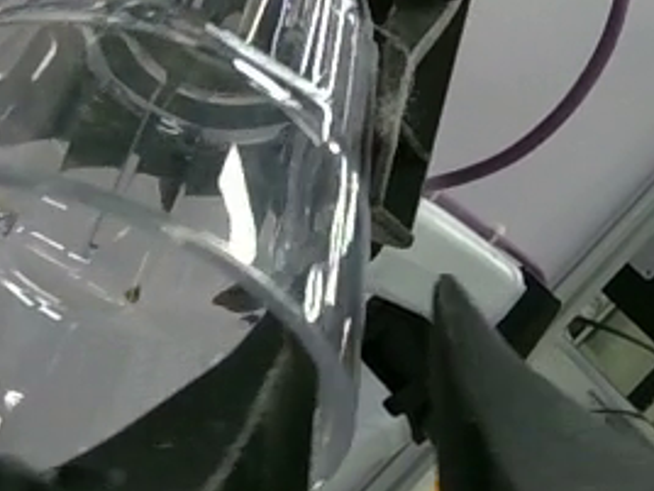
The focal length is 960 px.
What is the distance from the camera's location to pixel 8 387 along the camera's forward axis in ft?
0.56

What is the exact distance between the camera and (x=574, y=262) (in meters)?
0.94

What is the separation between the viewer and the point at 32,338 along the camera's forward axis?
0.571 ft

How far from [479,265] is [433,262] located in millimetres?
42

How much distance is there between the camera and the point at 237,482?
2.99 inches

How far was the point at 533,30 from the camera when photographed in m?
0.85

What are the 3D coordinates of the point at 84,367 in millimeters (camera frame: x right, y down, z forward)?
(-43, 22, 176)

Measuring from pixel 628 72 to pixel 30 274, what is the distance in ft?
2.64

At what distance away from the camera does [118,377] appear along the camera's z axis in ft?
0.58

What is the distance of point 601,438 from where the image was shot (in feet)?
0.28

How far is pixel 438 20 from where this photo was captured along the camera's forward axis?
0.766 ft

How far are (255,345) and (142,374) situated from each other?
0.216 ft

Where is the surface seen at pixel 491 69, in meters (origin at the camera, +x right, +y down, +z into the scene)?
(0.150, -0.160, 0.855)

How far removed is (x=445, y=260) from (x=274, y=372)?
41.2 centimetres

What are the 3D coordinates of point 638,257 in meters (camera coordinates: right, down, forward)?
(0.362, 0.014, 1.098)

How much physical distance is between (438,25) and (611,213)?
2.419ft

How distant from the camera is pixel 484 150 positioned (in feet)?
2.89
